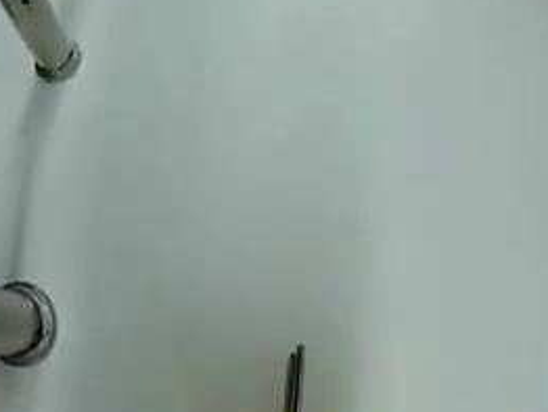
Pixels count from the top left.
the surface at (417,195) vs the surface at (90,371) nearer:
The surface at (90,371).
further back: the surface at (229,362) or the surface at (72,93):
The surface at (72,93).
the surface at (477,341)–the surface at (90,371) distance:
12.5 cm.
d(the surface at (417,195), the surface at (229,362)):
8.2 cm.
the surface at (482,406) range from camera:
12.5 cm.
the surface at (72,93) / the surface at (63,206) distance:
4.3 cm.
the surface at (63,206) z distance from camera:
13.4 cm.
the surface at (477,341) camera distance:
13.2 cm.
